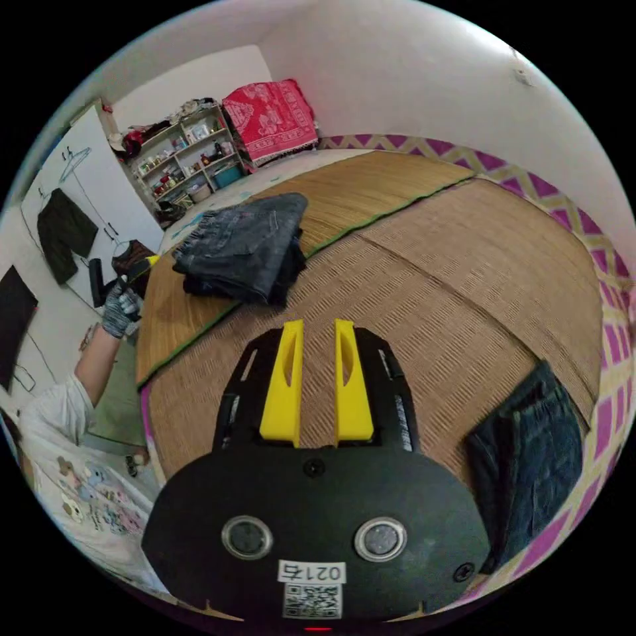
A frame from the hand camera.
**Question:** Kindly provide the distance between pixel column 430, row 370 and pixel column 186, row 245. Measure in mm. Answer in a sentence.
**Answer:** A string stretched from pixel column 430, row 370 to pixel column 186, row 245 would measure 689 millimeters.

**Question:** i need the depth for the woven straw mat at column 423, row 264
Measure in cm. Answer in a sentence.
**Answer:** Measured from the camera, the woven straw mat at column 423, row 264 is 43.8 centimeters away.

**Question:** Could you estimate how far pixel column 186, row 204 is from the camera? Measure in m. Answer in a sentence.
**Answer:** Pixel column 186, row 204 has a depth from the camera of 1.881 meters.

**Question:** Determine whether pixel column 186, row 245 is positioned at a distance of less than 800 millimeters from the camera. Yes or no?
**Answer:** yes

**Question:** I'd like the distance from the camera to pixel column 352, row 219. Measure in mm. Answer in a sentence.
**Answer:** The camera sees pixel column 352, row 219 at a depth of 611 millimeters.

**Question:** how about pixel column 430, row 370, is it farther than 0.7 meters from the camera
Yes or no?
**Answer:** no

